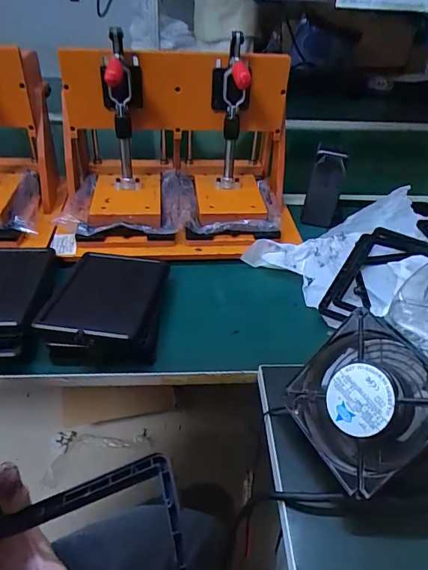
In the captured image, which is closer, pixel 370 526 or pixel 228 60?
pixel 370 526

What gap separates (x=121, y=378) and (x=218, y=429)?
803mm

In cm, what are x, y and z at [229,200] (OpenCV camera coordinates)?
(2.5, -13.5, 68.8)

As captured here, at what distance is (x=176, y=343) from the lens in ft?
1.714

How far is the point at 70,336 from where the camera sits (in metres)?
0.466

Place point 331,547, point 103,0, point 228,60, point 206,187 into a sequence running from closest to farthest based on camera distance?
point 331,547
point 228,60
point 206,187
point 103,0

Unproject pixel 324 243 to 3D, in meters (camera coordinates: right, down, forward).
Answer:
(0.166, -0.062, 0.647)

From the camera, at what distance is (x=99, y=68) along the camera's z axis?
604 mm

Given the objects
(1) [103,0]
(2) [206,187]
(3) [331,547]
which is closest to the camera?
(3) [331,547]

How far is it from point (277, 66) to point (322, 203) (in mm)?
255

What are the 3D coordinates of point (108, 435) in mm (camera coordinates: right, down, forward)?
(-306, 439, 1252)

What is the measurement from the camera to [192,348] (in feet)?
1.695

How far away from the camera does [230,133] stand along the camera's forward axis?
0.655 metres

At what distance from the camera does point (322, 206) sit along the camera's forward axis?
782mm

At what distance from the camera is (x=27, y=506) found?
25.3 cm

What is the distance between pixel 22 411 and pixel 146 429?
393 mm

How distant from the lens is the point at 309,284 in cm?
60.4

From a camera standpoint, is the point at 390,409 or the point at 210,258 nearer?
the point at 390,409

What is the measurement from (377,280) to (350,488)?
339mm

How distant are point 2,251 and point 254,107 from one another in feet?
1.358

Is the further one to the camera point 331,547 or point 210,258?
point 210,258

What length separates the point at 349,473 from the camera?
358 mm

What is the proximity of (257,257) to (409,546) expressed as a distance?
15.58 inches
